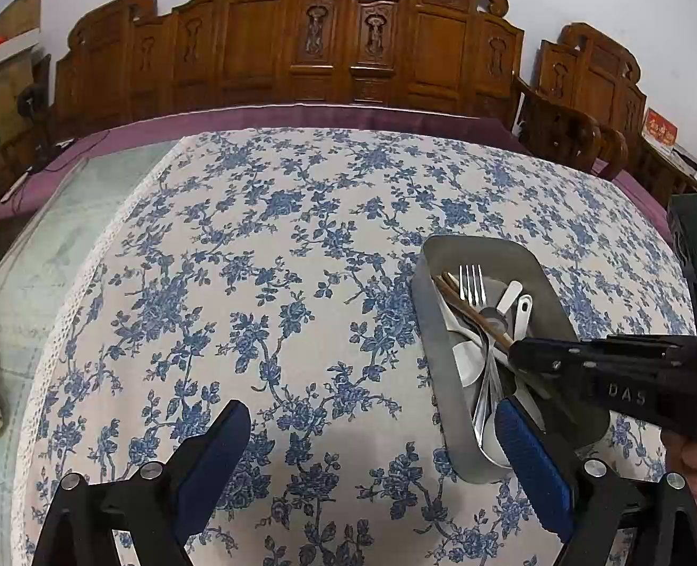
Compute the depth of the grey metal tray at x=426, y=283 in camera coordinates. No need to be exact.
26 centimeters

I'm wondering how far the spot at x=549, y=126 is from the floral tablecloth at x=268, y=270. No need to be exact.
105 centimeters

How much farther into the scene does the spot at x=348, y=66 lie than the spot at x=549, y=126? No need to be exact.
19 centimeters

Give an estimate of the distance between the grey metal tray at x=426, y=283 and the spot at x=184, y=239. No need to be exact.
28 centimeters

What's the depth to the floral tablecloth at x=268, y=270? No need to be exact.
32 centimeters

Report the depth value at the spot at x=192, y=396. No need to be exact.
23 centimeters

